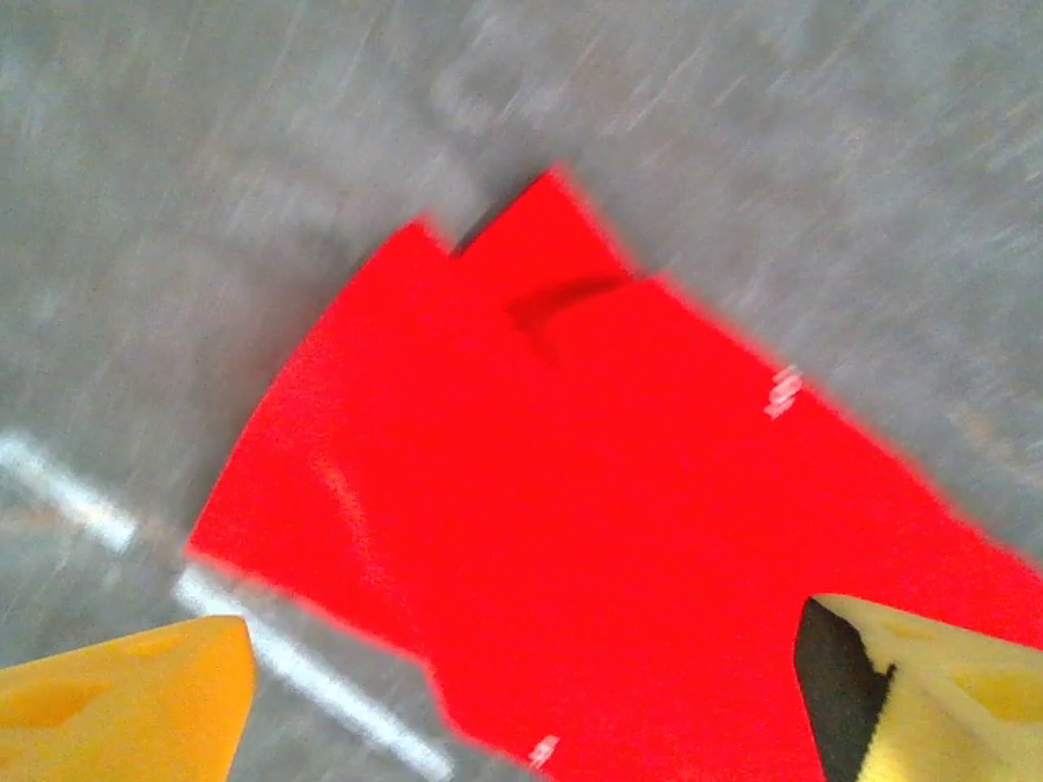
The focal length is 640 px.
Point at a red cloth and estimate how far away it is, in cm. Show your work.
Location: (515, 463)
Edge pixels: (470, 734), (780, 364)
Apparent span = sqrt((780 - 470)^2 + (734 - 364)^2) = 483 px
True span ≈ 18.4 cm
Depth = focal length * true span / apparent span = 640 * 18.4 / 483 = 24.4 cm
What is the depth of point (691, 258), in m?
0.24
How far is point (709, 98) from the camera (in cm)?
23.3
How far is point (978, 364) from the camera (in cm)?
30.2
